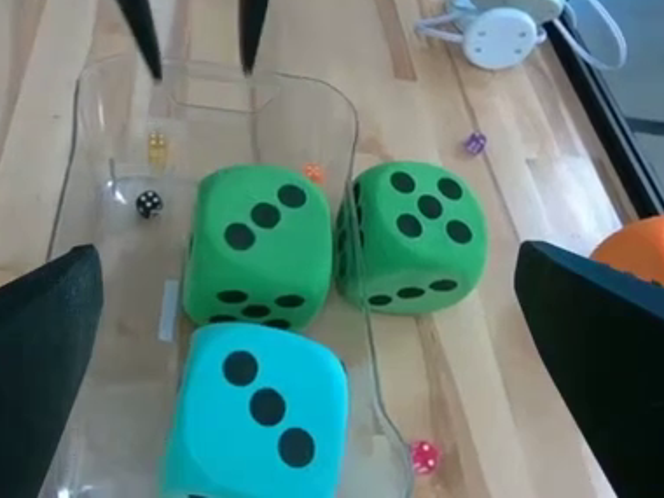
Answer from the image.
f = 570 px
Q1. If a tool must reach the green die at column 261, row 245 from the side facing the small black die at column 147, row 203, is that left or right, from the camera's view?
A1. left

Q2. Switching this landscape shot to portrait by rotating it 90 degrees to the left, is the teal die at column 261, row 418 above or below the small black die at column 147, row 203?
A2. above

Q3. If the teal die at column 261, row 418 and the small black die at column 147, row 203 swapped places, would the teal die at column 261, row 418 look bigger to the camera afterward?
A3. no

Q4. If this scene were split into depth-ordered layers for compositing, would the layer for the small black die at column 147, row 203 sit below the layer for the teal die at column 261, row 418?
A4. yes

